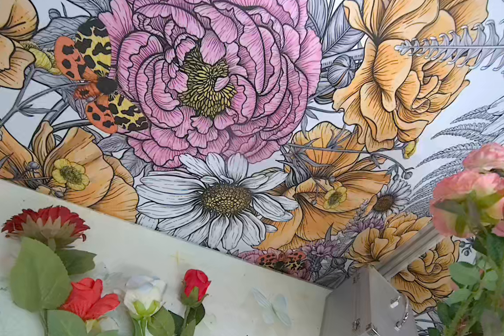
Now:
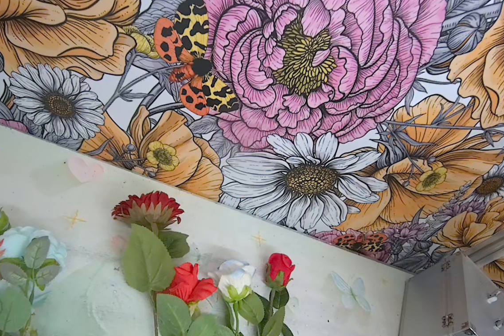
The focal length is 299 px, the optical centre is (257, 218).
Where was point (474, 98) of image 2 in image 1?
[357, 126]
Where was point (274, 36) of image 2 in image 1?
[176, 61]
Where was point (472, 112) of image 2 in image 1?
[358, 138]
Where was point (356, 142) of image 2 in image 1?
[264, 163]
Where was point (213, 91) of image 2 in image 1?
[120, 110]
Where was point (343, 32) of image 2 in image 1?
[239, 62]
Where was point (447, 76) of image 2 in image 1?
[332, 105]
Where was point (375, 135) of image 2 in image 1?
[280, 157]
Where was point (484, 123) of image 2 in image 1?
[369, 147]
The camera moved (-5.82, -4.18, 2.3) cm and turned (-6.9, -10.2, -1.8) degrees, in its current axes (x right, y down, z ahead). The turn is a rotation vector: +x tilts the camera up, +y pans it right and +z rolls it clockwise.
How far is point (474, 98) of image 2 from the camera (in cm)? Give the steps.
Same point in image 1: (357, 126)
Lens distortion: small, but non-square pixels can throw off triangulation
Estimated depth ~ 49.5 cm
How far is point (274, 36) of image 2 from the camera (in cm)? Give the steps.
Same point in image 1: (176, 61)
Lens distortion: small, but non-square pixels can throw off triangulation
Estimated depth ~ 40.6 cm
